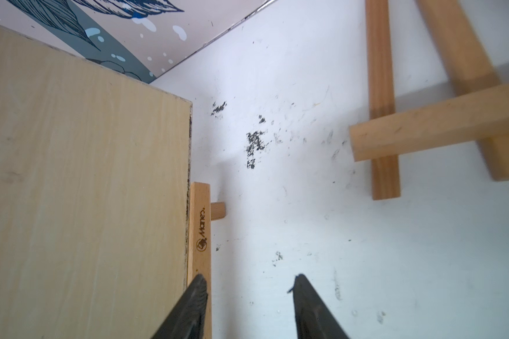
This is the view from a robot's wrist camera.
Prompt: With 4 centimetres more along my pointing direction, would I still be short of the plywood board near x=80, y=137?
(A) No
(B) Yes
Response: B

Prompt: Quick one: lateral offset from the jaws to the plywood board near x=80, y=137?
(A) 13.6 centimetres to the right
(B) 13.6 centimetres to the left
Response: B

Prompt: In the end effector frame, what up/down move lines me up with the plywood board near x=80, y=137?
(A) 4.1 centimetres up
(B) 4.1 centimetres down
Response: A

